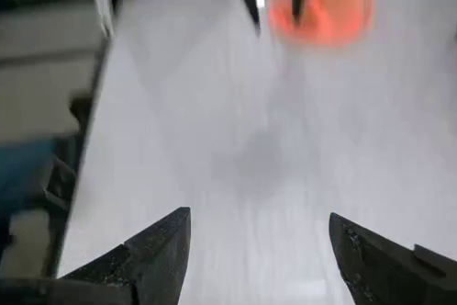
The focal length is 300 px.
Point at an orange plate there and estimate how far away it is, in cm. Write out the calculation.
Pixel: (322, 19)
Edge pixels: (271, 23), (368, 23)
Apparent span = 368 − 271 = 97 px
True span ≈ 14.2 cm
Distance from the camera = focal length × true span / apparent span = 300 × 14.2 / 97 = 43.9 cm
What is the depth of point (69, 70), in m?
1.568
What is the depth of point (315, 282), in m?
0.262
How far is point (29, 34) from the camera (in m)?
1.668
